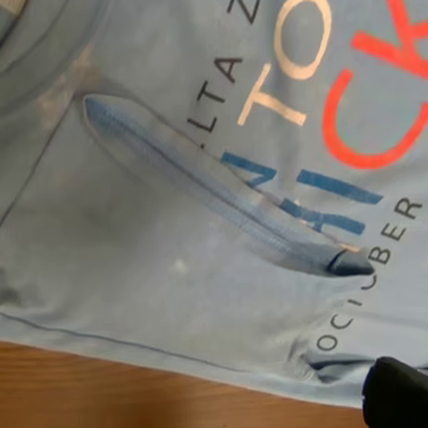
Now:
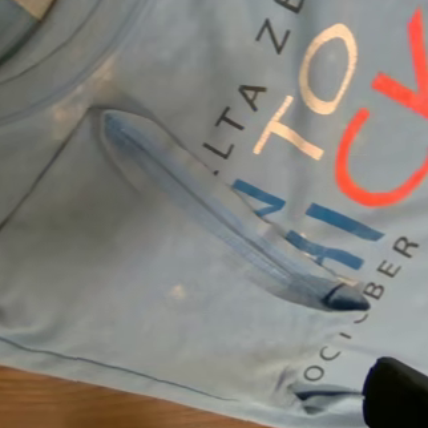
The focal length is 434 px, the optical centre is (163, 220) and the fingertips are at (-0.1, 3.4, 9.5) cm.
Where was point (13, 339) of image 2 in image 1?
[29, 319]
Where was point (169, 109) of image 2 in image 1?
[150, 88]
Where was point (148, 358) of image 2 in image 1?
[158, 333]
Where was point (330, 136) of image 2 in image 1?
[312, 100]
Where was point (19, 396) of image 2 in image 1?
[41, 374]
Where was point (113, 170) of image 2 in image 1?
[103, 152]
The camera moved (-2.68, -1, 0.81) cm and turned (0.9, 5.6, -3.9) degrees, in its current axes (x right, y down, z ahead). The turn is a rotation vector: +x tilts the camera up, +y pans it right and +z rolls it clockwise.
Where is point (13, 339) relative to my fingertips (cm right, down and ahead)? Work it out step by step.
Match in image 1: (29, 319)
Lens distortion: small
Corrected for the turn = (29, 319) rotated by (-0.9, -5.6, 3.9) degrees = (-27, 319)
Parallax in x = -27 - 13 = -40 px
Pixels from centre = -27 - 163 = -190 px
Depth = (focal length * move right - pixels from centre * move ahead) / parallax = (434 * (-2.68) - (-190) * 0.81) / (-40) = (-1163.12 - (-153.9)) / (-40) = -1009.22 / (-40) = 25.2 cm
Right of the camera = (x - centre x) * depth / focal length = (13 - 163) * 25.2 / 434 = -8.7 cm
Down from the camera = (y - centre y) * depth / focal length = (339 - 220) * 25.2 / 434 = 6.9 cm
From the fingertips = (right, down, depth) - fingertips = (-8.7, 6.9, 25.2) - (-0.1, 3.4, 9.5) = (-8.6, 3.5, 15.7) cm
Between the fingers? no
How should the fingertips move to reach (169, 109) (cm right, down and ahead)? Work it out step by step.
Match in image 1: (150, 88)
Lens distortion: small
Corrected for the turn = (150, 88) rotated by (-0.9, -5.6, 3.9) degrees = (116, 93)
Parallax in x = 116 - 169 = -53 px
Pixels from centre = 116 - 163 = -47 px
Depth = (focal length * move right - pixels from centre * move ahead) / parallax = (434 * (-2.68) - (-47) * 0.81) / (-53) = (-1163.12 - (-38.07)) / (-53) = -1125.05 / (-53) = 21.2 cm
Right of the camera = (x - centre x) * depth / focal length = (169 - 163) * 21.2 / 434 = 0.3 cm
Down from the camera = (y - centre y) * depth / focal length = (109 - 220) * 21.2 / 434 = -5.4 cm
From the fingertips = (right, down, depth) - fingertips = (0.3, -5.4, 21.2) - (-0.1, 3.4, 9.5) = (0.4, -8.8, 11.7) cm
Between the fingers? no
